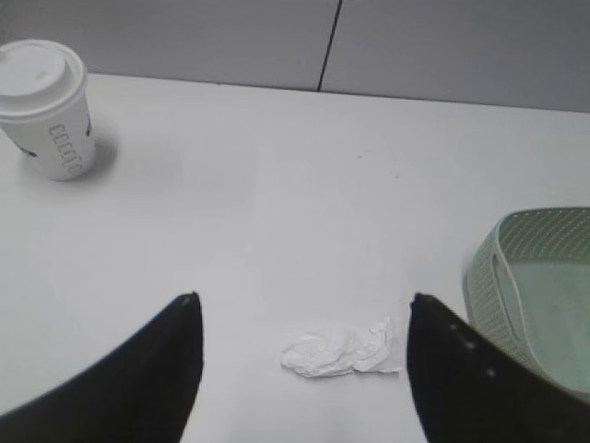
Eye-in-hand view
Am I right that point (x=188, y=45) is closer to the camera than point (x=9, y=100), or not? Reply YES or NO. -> NO
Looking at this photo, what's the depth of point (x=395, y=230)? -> 48.7 cm
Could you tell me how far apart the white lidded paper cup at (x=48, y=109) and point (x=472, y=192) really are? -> 44.0 cm
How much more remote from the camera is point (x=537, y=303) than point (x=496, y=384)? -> 38.1 cm
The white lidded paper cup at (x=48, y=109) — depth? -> 36.4 cm
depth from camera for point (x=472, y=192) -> 53.1 cm
